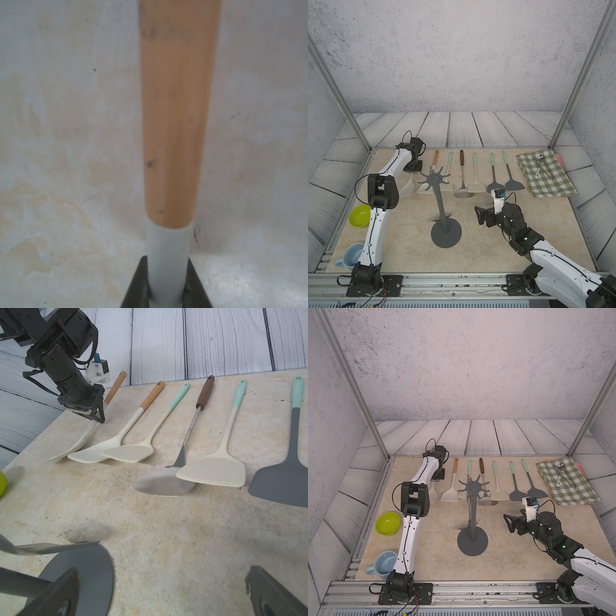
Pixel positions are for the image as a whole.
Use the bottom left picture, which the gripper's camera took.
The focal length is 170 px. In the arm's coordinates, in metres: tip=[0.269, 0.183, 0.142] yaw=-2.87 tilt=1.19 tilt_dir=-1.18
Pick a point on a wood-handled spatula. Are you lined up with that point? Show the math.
Wood-handled spatula: pixel (85, 435)
Where the gripper would land if lowered vertically: (202, 601)
Offset right in the picture ≈ -0.263 m
Offset up in the picture ≈ 0.342 m
Picture right, in the arm's axes = (cos(yaw), sin(yaw)) = (cos(-2.87), sin(-2.87)) = (-0.963, -0.268)
Picture up, in the arm's axes = (-sin(yaw), cos(yaw)) = (0.268, -0.963)
Move = offset right × picture right + offset up × picture up = -0.263 × (-0.963, -0.268) + 0.342 × (0.268, -0.963) = (0.345, -0.259) m
New position = tip + move = (0.269, 0.183) + (0.345, -0.259) = (0.614, -0.076) m
Distance to move = √(0.345² + (-0.259)²) = 0.431 m
Lined up (within 0.02 m)? 0.431 ≥ 0.02, so no
